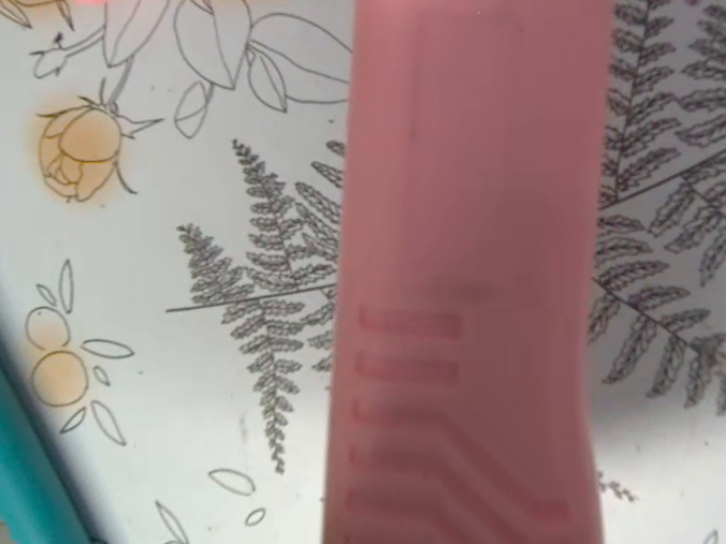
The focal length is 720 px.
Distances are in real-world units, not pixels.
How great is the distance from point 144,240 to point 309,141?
40 mm

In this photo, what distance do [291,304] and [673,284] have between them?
7.2 cm

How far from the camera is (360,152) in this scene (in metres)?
0.08

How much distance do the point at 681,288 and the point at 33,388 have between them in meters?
0.13

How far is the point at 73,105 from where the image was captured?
0.490 ft

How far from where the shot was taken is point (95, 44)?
14.6 cm

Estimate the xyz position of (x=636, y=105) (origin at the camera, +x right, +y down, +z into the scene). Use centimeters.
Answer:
(4.9, -2.8, 12.1)

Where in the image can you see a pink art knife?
(472, 111)

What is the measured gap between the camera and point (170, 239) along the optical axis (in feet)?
0.49

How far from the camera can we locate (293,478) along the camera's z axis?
0.499 ft

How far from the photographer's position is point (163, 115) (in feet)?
0.47

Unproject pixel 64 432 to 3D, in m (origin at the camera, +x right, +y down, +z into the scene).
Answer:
(-0.061, 0.031, 0.165)

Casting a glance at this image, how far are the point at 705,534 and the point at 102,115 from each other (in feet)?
0.45

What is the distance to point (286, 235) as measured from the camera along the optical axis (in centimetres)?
14.2

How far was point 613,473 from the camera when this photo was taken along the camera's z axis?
13.4cm
